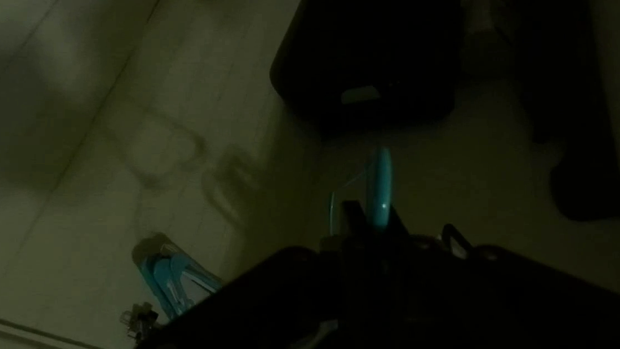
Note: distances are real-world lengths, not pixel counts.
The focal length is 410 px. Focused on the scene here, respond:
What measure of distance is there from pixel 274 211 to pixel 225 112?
1.087 ft

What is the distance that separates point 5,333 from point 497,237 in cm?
101.3

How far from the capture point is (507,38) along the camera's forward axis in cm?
115.2

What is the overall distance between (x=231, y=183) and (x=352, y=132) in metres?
0.547

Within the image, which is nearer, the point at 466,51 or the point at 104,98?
the point at 104,98

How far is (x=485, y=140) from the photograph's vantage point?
1171 mm

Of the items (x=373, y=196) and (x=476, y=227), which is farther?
(x=476, y=227)

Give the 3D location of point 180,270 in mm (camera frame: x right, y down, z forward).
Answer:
(-243, 180, 753)

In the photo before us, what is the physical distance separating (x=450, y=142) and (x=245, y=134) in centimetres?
60.3

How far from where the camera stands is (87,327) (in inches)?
27.37

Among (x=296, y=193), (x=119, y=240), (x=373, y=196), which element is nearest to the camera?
(x=373, y=196)

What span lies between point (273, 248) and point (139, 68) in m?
0.611

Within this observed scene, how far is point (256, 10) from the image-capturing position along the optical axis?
1251 mm

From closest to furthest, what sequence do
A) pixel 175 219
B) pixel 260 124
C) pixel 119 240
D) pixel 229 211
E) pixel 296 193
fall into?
pixel 119 240 < pixel 175 219 < pixel 229 211 < pixel 260 124 < pixel 296 193

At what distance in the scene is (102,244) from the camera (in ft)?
2.415

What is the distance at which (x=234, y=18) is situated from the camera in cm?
114.9

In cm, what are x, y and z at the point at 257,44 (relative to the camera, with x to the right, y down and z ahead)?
(-16.1, -39.6, 123.2)

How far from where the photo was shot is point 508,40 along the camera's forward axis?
115.2 centimetres

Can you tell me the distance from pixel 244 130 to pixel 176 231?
367mm

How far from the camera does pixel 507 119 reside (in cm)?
117.0

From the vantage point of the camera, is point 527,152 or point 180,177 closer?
point 180,177

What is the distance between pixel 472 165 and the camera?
1.152 meters

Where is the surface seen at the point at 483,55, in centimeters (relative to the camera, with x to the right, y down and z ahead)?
(50.3, -34.5, 120.1)
